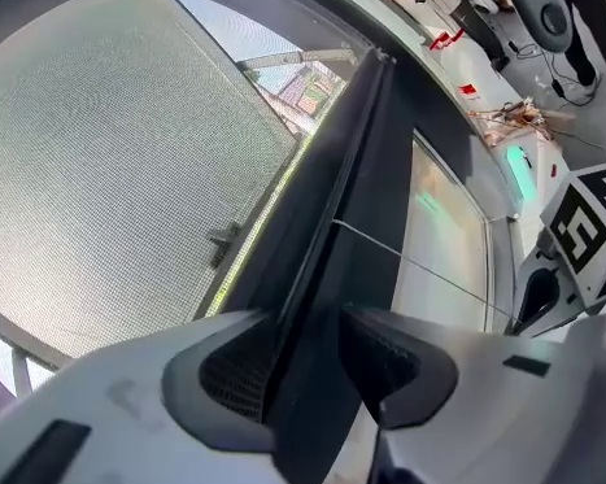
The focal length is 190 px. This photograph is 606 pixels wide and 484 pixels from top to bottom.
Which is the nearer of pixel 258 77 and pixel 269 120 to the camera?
pixel 258 77

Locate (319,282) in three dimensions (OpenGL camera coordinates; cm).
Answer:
(1.0, -2.5, -12.0)

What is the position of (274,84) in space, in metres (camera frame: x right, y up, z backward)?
(-0.080, 0.424, -0.429)

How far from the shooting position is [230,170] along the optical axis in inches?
18.20

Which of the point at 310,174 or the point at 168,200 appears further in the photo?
the point at 168,200

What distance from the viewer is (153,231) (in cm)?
34.6

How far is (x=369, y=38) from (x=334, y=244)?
0.429 metres

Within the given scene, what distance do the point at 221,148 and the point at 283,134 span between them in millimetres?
216

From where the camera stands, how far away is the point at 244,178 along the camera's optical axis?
494 mm

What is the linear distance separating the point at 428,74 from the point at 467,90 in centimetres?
83.5

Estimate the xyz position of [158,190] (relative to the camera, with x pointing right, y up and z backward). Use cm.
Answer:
(-30.1, 9.9, -34.5)

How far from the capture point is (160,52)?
0.897ft

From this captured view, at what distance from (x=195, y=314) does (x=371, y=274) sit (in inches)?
16.53

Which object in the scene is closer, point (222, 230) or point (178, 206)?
point (178, 206)

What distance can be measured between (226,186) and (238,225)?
0.103 m

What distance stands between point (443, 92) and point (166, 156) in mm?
640

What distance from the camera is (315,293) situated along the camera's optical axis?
118mm

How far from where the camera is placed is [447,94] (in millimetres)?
309

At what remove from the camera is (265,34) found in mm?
312

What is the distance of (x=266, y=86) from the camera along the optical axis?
0.438 m

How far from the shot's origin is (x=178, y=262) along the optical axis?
0.386 metres
